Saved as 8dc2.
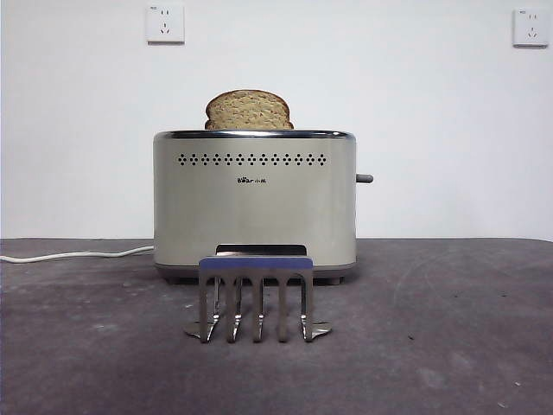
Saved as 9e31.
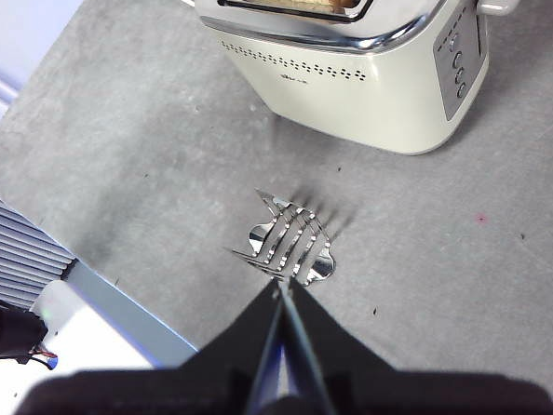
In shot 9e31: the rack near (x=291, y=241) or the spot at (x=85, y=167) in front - the rack near (x=291, y=241)
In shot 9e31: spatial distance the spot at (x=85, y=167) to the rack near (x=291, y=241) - 15.9 in
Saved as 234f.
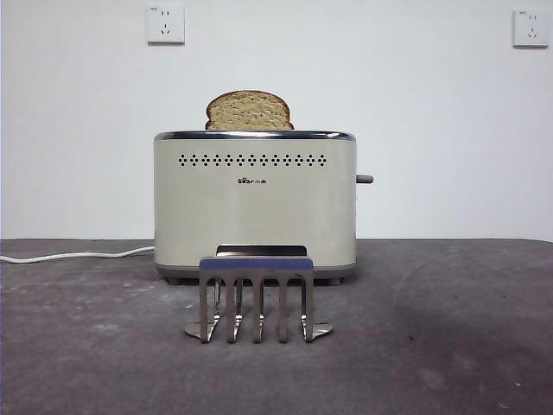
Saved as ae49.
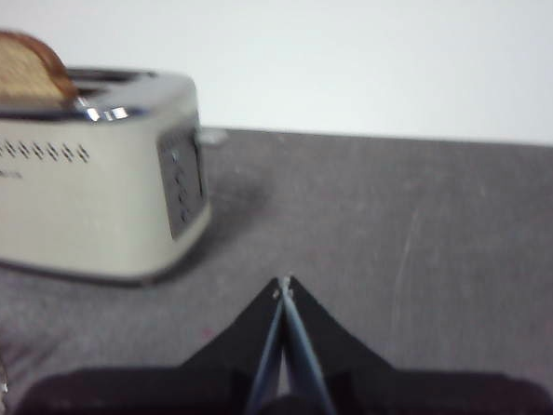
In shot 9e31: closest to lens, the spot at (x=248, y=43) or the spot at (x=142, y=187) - the spot at (x=248, y=43)
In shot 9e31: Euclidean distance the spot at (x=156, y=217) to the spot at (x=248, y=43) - 11.3 in
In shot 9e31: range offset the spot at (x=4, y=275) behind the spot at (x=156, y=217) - 30.7 in
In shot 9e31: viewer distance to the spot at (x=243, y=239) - 19.6 in
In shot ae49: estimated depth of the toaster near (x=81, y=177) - 13.5 in
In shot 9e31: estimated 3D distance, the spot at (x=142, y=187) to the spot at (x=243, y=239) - 7.9 in
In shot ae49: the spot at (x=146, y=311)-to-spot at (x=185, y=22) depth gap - 14.2 in
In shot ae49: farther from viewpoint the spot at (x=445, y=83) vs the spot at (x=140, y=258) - the spot at (x=445, y=83)
